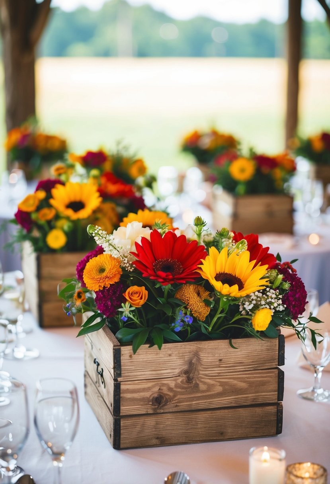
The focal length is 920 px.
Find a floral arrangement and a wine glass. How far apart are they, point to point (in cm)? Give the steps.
Floral arrangement: pixel (183, 284), depth: about 141.2 cm
Wine glass: pixel (17, 319), depth: about 174.8 cm
Offset across the image: about 31.8 cm
Depth offset = 174.8 - 141.2 = 33.6 cm
Straight-line distance = sqrt(offset across the image^2 + depth offset^2) = sqrt(31.8^2 + 33.6^2) = 46.3 cm
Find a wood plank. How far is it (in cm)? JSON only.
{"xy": [199, 359], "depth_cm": 142.6}
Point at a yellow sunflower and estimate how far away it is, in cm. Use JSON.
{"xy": [233, 273], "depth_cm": 138.6}
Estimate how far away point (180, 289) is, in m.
1.41
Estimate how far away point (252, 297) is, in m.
1.39
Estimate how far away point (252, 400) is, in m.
1.47
